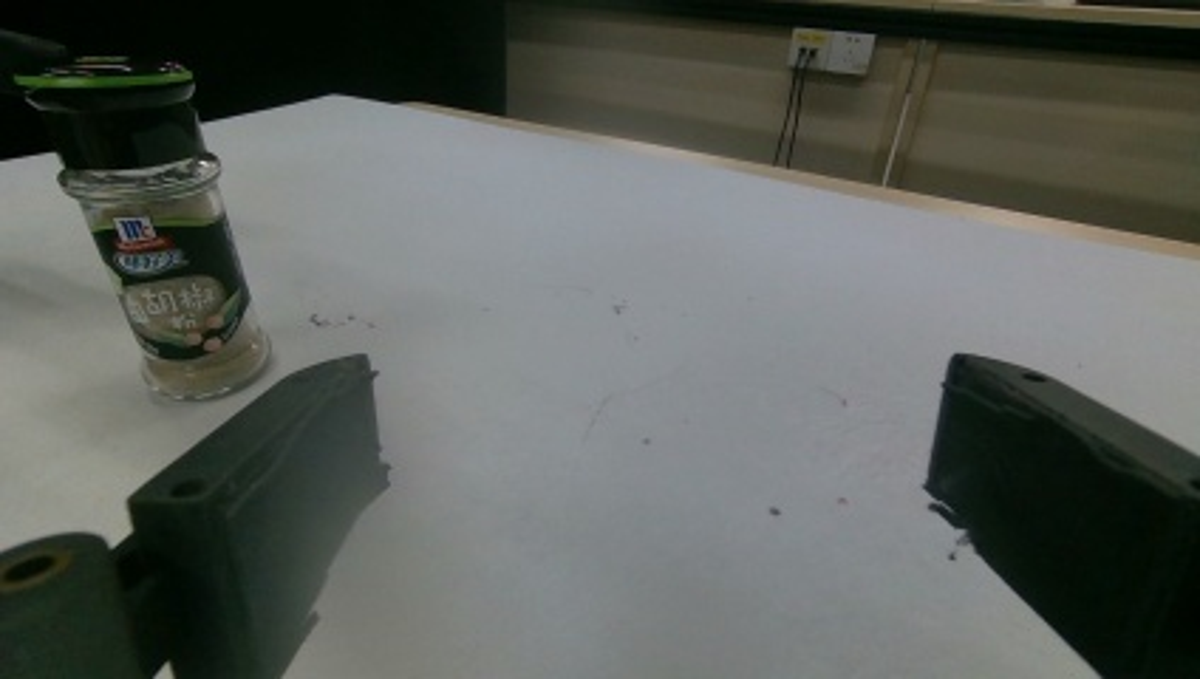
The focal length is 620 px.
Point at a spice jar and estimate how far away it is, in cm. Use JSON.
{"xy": [140, 173], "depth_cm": 18.1}
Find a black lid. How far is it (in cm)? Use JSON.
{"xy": [111, 100], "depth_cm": 16.9}
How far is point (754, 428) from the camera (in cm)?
21.2
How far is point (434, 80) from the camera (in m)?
1.16
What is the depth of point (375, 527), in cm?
17.2
